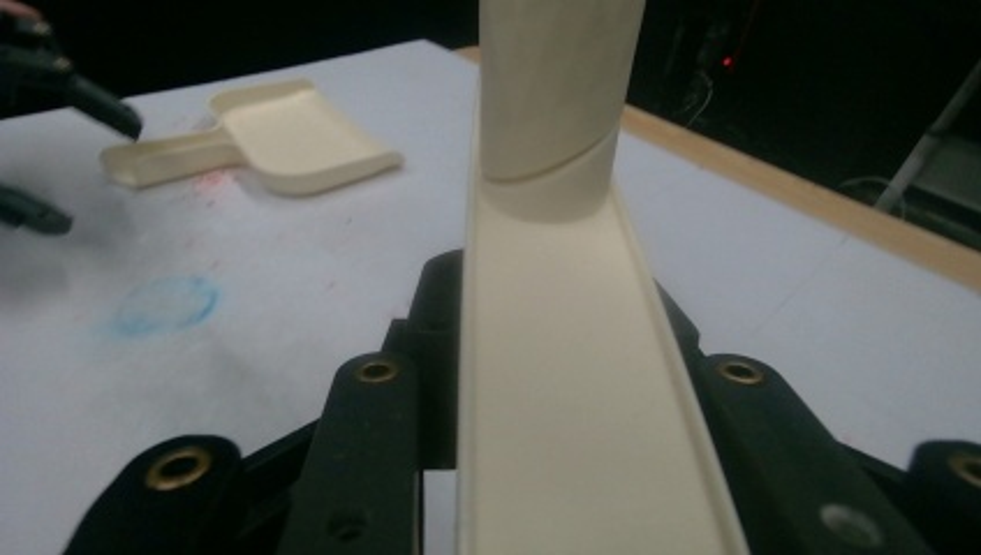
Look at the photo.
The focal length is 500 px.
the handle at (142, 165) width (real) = 1.1 in
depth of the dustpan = 16.5 in
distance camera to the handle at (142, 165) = 13.4 in
